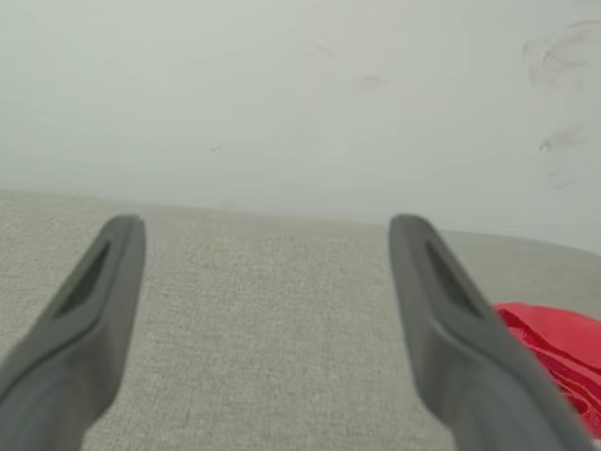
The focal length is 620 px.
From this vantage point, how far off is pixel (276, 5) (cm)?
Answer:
I'd estimate 60.8 centimetres.
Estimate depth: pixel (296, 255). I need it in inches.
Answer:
The depth is 17.3 inches.
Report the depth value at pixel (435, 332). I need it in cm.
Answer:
Estimated at 8.3 centimetres.
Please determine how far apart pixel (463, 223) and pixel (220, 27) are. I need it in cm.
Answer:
Looks like 34.8 centimetres.
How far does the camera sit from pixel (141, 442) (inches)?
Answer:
Close to 10.7 inches.
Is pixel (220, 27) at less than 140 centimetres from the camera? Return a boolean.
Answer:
True
